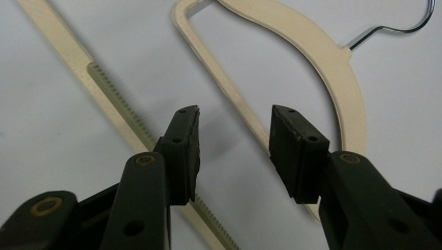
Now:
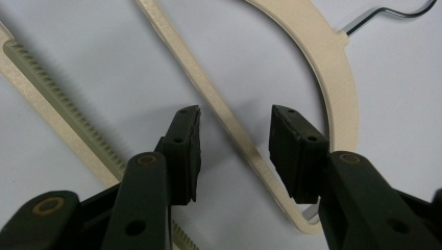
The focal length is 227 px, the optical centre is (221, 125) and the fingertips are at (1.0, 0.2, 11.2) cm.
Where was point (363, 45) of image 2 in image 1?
[366, 58]
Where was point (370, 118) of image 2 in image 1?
[378, 121]
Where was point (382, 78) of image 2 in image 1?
[386, 85]
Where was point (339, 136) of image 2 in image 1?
[350, 138]
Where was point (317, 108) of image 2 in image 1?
[328, 113]
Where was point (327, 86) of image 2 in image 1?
[335, 92]
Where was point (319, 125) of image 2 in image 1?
[331, 127]
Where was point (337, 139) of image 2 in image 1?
[348, 140]
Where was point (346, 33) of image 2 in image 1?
[349, 48]
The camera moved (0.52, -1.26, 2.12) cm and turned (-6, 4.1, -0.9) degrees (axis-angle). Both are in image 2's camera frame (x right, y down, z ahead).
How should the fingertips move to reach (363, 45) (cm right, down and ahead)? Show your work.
Match in image 1: (366, 58)
Lens distortion: small
Corrected for the turn = (366, 58) rotated by (6, -4.1, 0.9) degrees = (350, 37)
Disparity in x = 350 − 363 = -13 px
Pixels from centre = 350 − 221 = 129 px
Depth = (focal length × move right − pixels from centre × move ahead) / disparity = (227 × 0.52 − 129 × 2.12) / (-13) = (118.04 − 273.48) / (-13) = -155.44 / (-13) = 12.0 cm
Right of the camera = (x − centre x) × depth / focal length = (363 − 221) × 12.0 / 227 = 7.5 cm
Down from the camera = (y − centre y) × depth / focal length = (45 − 125) × 12.0 / 227 = -4.2 cm
From the fingertips = (right, down, depth) − fingertips = (7.5, -4.2, 12.0) − (1.0, 0.2, 11.2) = (6.5, -4.4, 0.8) cm
Between the fingers? no
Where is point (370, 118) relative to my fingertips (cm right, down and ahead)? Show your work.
Match in image 1: (378, 121)
Lens distortion: small
Corrected for the turn = (378, 121) rotated by (6, -4.1, 0.9) degrees = (356, 100)
Disparity in y = 100 − 118 = -18 px
Pixels from centre = 100 − 125 = -25 px
Depth = (focal length × move down − pixels from centre × move ahead) / disparity = (227 × (-1.26) − (-25) × 2.12) / (-18) = (-286.02 − (-53)) / (-18) = -233.02 / (-18) = 12.9 cm
Right of the camera = (x − centre x) × depth / focal length = (370 − 221) × 12.9 / 227 = 8.5 cm
Down from the camera = (y − centre y) × depth / focal length = (118 − 125) × 12.9 / 227 = -0.4 cm
From the fingertips = (right, down, depth) − fingertips = (8.5, -0.4, 12.9) − (1.0, 0.2, 11.2) = (7.5, -0.6, 1.7) cm
Between the fingers? no
